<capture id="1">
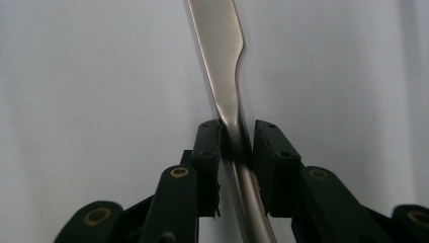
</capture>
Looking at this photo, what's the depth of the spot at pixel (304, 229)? 65 millimetres.
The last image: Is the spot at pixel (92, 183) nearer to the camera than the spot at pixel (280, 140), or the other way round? The spot at pixel (280, 140).
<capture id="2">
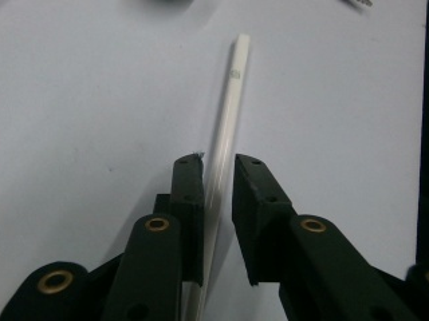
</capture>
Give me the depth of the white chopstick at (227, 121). 140 millimetres.
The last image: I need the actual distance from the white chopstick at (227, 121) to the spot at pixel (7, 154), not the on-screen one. 97 millimetres.
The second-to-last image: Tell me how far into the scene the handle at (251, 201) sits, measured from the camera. 93 millimetres.
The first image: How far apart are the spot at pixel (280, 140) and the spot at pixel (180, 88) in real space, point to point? 55 millimetres.
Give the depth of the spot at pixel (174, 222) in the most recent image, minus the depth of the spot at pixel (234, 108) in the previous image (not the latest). -24 millimetres.
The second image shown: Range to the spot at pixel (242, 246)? 87 millimetres.
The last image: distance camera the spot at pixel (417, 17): 209 millimetres.
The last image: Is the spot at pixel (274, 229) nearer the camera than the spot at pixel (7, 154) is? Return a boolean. True
